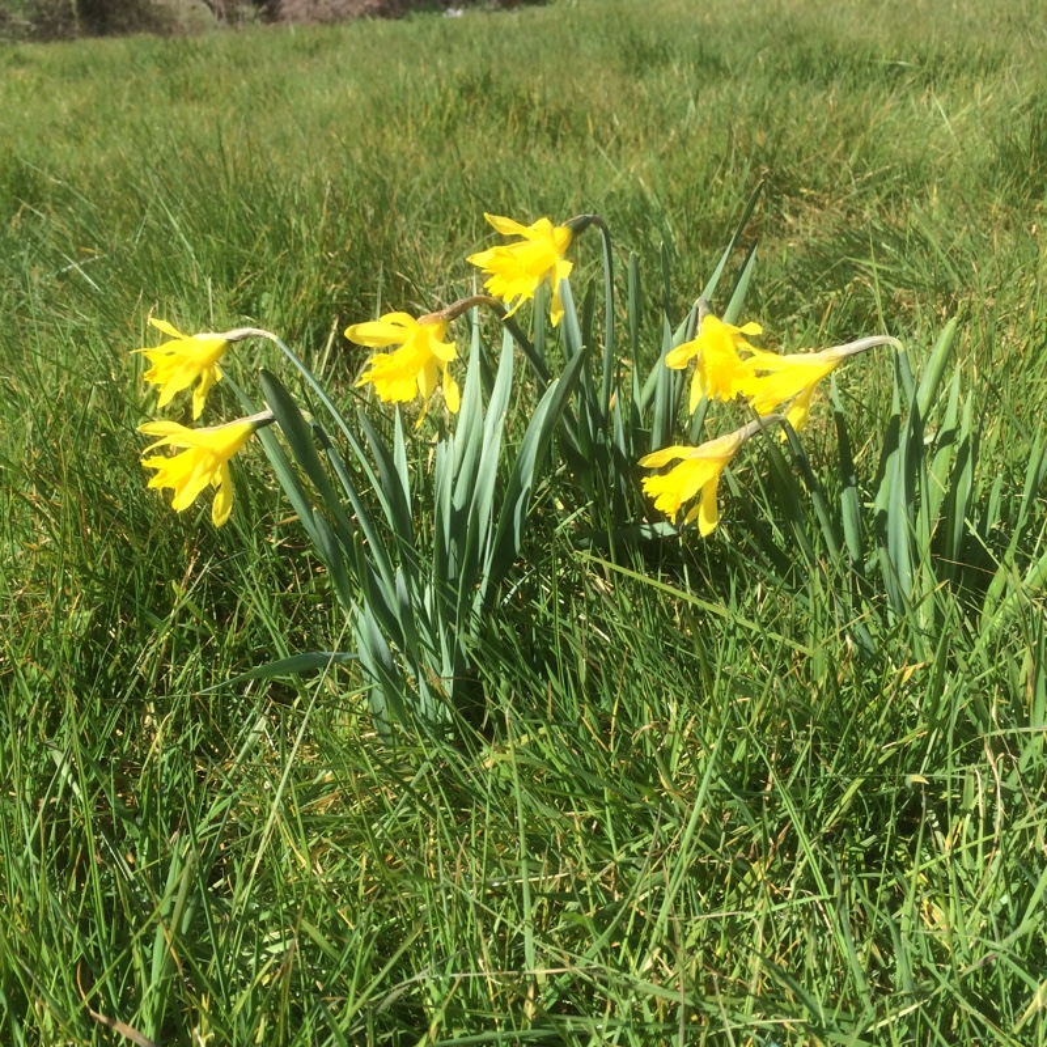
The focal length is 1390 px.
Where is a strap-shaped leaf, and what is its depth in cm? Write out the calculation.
Position in the image: (483, 490)
Endpoints: (460, 634), (509, 338)
Span in pixels = √((509 − 460)² + (634 − 338)²) = 300 px
Physical span ≈ 15.6 cm
Depth = focal length × physical span / span in pixels = 1390 × 15.6 / 300 = 72.3 cm
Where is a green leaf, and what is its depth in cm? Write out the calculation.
Position in the image: (526, 474)
Endpoints: (482, 600), (581, 351)
Span in pixels = √((581 − 482)² + (600 − 351)²) = 268 px
Physical span ≈ 13.9 cm
Depth = focal length × physical span / span in pixels = 1390 × 13.9 / 268 = 72.1 cm
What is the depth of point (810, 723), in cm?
66.1
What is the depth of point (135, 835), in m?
0.659
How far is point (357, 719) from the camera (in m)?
0.743
